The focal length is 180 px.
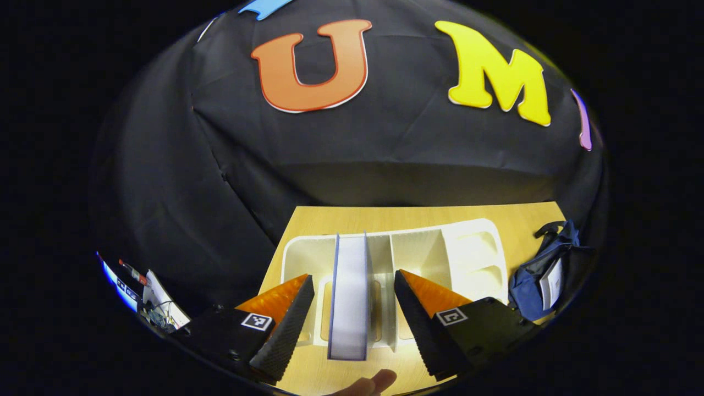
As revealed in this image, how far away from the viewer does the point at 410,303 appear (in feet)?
0.331

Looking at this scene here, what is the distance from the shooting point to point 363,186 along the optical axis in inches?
18.96

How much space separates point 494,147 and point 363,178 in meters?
0.375

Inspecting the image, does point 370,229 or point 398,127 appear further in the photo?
point 370,229

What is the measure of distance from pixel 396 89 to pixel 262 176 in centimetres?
48.3

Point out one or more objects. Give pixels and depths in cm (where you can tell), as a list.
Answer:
- bookshelf [440, 247]: 24.1 cm
- wooden table [517, 212]
- book [350, 297]: 12.7 cm

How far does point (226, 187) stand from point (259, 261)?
44.8cm

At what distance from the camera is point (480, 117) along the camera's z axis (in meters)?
0.280

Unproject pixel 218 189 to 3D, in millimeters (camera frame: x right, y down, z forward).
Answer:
(-469, -44, 484)

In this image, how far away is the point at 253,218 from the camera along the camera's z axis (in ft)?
2.118

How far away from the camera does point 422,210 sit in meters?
0.492

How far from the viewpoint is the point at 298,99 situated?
0.329 metres

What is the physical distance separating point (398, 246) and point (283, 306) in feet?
0.706

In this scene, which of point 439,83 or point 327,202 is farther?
point 327,202

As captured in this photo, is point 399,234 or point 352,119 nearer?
point 399,234

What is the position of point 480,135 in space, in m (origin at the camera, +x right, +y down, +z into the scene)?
(0.317, -0.181, 0.308)

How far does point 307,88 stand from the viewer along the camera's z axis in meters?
0.310

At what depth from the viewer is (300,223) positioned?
52.1 cm
